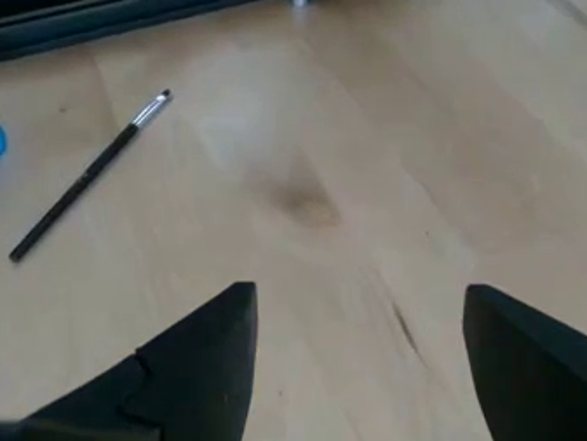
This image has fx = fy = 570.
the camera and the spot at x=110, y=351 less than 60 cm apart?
Yes
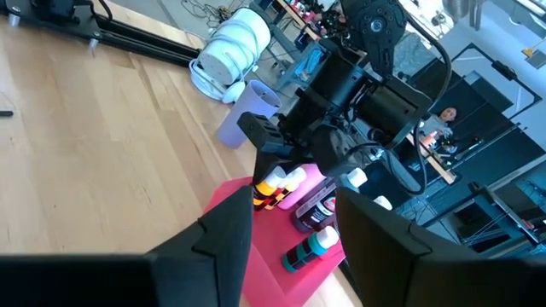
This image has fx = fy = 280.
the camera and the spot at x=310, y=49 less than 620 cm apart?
Yes
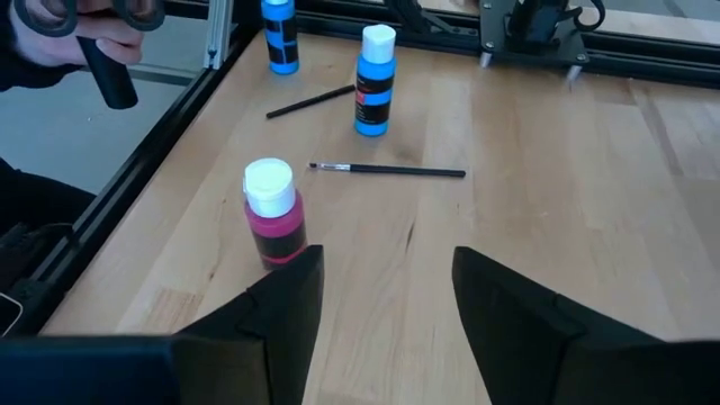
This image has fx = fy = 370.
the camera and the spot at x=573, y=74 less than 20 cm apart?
No
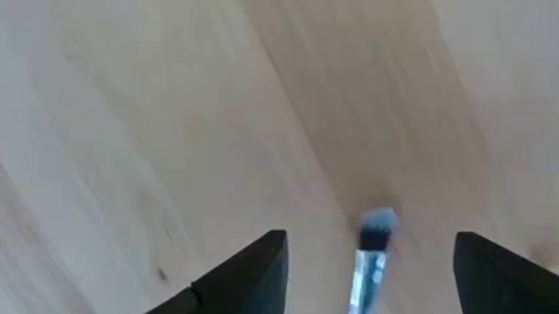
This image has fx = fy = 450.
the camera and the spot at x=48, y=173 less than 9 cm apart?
No
